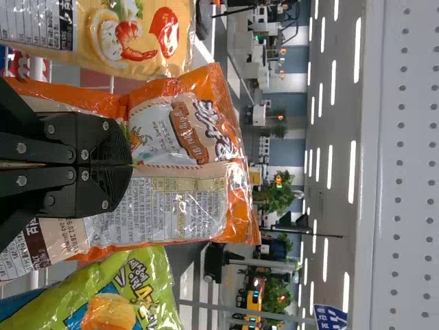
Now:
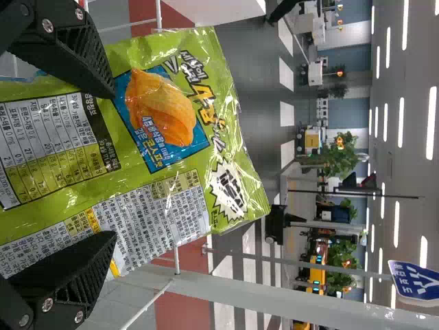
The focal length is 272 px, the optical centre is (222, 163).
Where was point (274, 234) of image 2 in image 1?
[212, 272]
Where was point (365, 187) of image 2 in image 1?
[299, 225]
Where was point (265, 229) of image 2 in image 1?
[204, 267]
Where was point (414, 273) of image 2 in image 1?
[334, 316]
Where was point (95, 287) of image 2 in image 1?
out of view
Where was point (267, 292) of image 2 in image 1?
out of view
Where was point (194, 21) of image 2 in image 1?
hidden
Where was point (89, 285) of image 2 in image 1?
out of view
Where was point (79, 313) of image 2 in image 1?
out of view
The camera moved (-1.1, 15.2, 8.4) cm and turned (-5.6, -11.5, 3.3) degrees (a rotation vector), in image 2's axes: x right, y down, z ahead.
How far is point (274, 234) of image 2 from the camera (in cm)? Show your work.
Same point in image 1: (212, 272)
Lens distortion: small
Corrected for the turn = (212, 272) rotated by (5.6, 11.5, -3.3) degrees = (272, 242)
Parallax in y = 242 - 234 = 8 px, too small to triangulate
Depth by eye ≈ 420.6 cm
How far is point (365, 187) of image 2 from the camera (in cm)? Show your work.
Same point in image 1: (299, 225)
Lens distortion: small
Corrected for the turn = (299, 225) rotated by (5.6, 11.5, -3.3) degrees = (363, 195)
Parallax in y = 195 - 187 = 8 px, too small to triangulate
Depth by eye ≈ 492.5 cm
